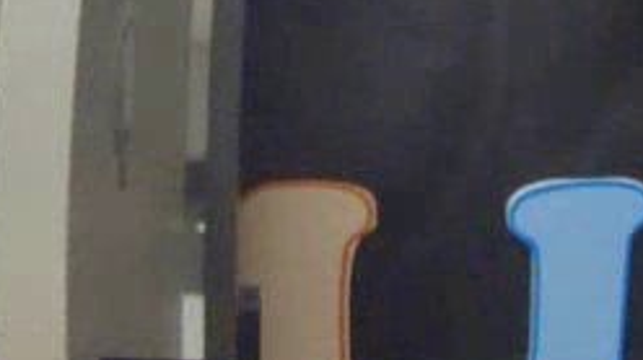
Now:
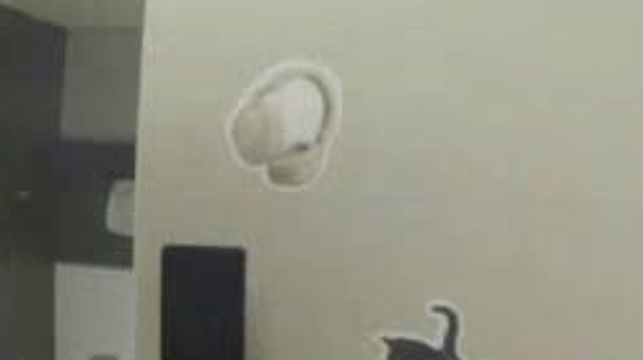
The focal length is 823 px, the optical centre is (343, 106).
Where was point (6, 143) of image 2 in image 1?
out of view
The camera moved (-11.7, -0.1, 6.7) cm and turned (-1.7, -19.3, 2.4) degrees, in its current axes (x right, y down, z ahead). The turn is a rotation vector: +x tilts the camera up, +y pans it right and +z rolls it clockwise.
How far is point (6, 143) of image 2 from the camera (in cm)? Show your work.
Match in image 1: out of view, so can't triangulate
Depth ≈ 61.2 cm
